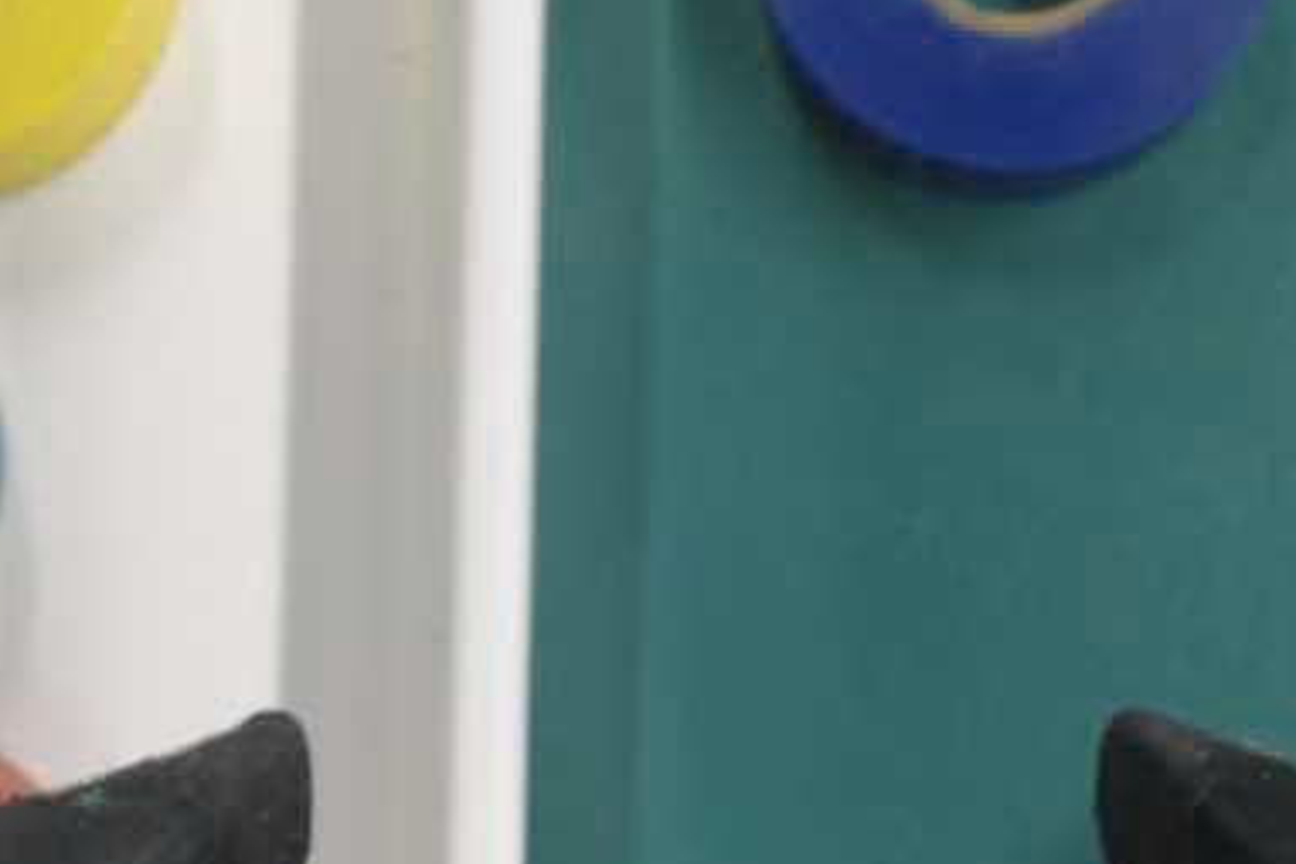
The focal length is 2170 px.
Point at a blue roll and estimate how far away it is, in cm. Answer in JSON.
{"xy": [1056, 93], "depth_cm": 30.6}
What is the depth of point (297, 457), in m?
0.329
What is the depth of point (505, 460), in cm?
28.5
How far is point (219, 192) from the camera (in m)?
0.330
